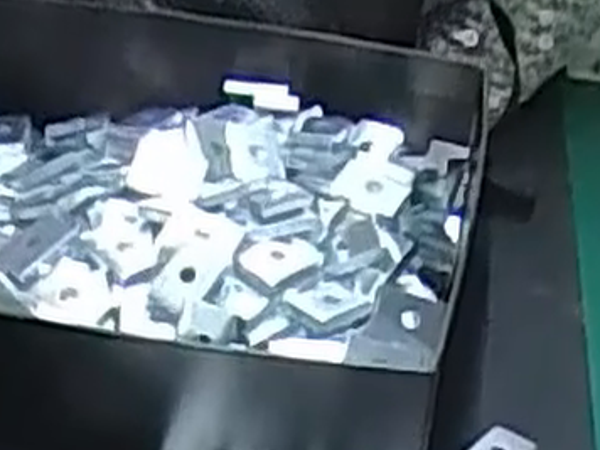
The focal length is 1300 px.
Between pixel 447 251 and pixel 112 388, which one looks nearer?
pixel 112 388

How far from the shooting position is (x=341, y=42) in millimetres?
566

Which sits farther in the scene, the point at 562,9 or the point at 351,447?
the point at 562,9

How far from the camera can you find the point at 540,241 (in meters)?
0.590

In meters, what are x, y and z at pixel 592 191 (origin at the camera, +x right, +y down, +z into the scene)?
(0.141, -0.016, 0.624)

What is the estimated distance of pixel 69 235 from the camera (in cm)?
49.1

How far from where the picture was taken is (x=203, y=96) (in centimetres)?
58.1

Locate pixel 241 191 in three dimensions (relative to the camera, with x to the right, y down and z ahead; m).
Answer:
(-0.022, -0.012, 0.494)

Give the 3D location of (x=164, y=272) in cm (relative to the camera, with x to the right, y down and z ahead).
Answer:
(-4.8, 1.7, 46.9)

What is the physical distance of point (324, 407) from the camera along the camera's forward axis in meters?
0.447

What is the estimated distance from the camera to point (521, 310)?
559 millimetres

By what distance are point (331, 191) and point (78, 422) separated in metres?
0.129

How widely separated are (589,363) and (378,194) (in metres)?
0.121

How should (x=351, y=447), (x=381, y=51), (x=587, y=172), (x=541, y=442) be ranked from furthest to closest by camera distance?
(x=587, y=172)
(x=381, y=51)
(x=541, y=442)
(x=351, y=447)

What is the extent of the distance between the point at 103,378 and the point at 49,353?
0.021 metres

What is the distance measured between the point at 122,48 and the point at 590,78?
26.6 centimetres

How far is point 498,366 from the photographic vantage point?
20.63 inches

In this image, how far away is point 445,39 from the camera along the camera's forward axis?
2.028 feet

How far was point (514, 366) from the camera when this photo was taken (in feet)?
1.736

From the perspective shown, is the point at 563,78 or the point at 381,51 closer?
the point at 381,51

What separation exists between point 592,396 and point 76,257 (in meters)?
0.215

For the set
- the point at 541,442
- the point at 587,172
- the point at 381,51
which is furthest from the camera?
the point at 587,172

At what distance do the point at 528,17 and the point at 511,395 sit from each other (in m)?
0.194
